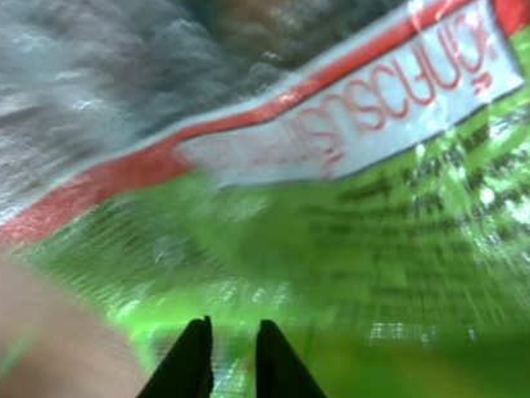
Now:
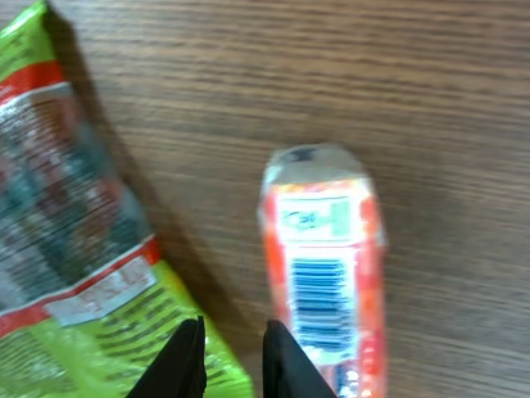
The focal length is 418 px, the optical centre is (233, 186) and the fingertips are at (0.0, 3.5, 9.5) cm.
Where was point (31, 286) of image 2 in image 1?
[147, 102]
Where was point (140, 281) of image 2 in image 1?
[470, 83]
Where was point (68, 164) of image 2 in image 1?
out of view
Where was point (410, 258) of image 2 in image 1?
out of view
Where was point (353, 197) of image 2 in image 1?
out of view
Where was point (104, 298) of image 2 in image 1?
[357, 129]
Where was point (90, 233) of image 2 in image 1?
out of view
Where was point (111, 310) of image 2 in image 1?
[373, 159]
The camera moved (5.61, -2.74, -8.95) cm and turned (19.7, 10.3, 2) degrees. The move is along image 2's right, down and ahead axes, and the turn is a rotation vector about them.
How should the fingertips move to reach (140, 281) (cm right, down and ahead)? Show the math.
Match in image 1: (470, 83)
Lens distortion: small
With the camera's turn undone = (470, 83) rotated by (-19.7, -10.3, -2) degrees = (373, 225)
Shift in x = 373 - 140 = 233 px
Pixels from centre = 373 - 233 = 140 px
Depth = (focal length × move right - pixels from centre × move ahead) / shift = (418 × 5.61 - 140 × (-8.95)) / 233 = (2344.98 - (-1253)) / 233 = 3597.98 / 233 = 15.4 cm
Right of the camera = (x - centre x) × depth / focal length = (140 - 233) × 15.4 / 418 = -3.4 cm
Down from the camera = (y - centre y) × depth / focal length = (281 - 186) × 15.4 / 418 = 3.5 cm
Offset = (right, down, depth) - fingertips = (-3.4, 3.5, 15.4) - (0.0, 3.5, 9.5) = (-3.4, 0.0, 5.9) cm
Would the fingertips close on that exact spot? no
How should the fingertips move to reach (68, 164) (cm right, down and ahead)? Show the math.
Match in image 1: out of view, so can't triangulate
Estimated depth ≈ 14.6 cm
Right of the camera = (x - centre x) × depth / focal length = (68 - 233) × 14.6 / 418 = -5.8 cm
Down from the camera = (y - centre y) × depth / focal length = (164 - 186) × 14.6 / 418 = -0.8 cm
Offset = (right, down, depth) - fingertips = (-5.8, -0.8, 14.6) - (0.0, 3.5, 9.5) = (-5.8, -4.3, 5.1) cm
Would the fingertips close on that exact spot? no
